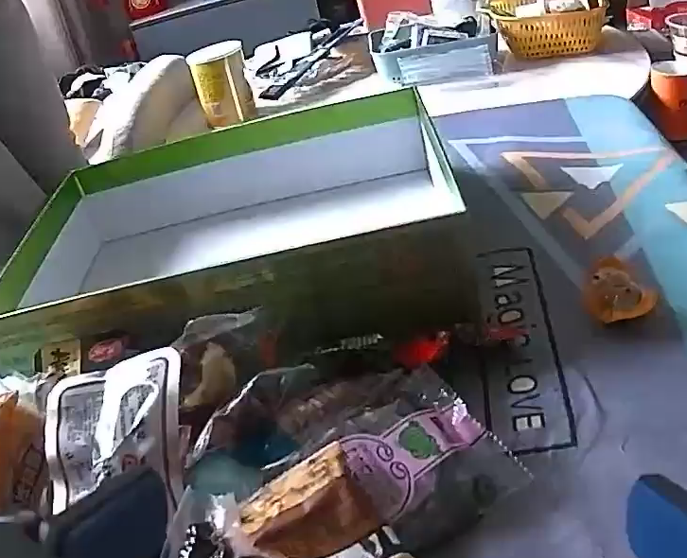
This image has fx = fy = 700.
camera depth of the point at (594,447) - 277 mm
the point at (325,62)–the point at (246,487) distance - 938 mm
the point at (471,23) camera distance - 998 mm
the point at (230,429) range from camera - 300 mm
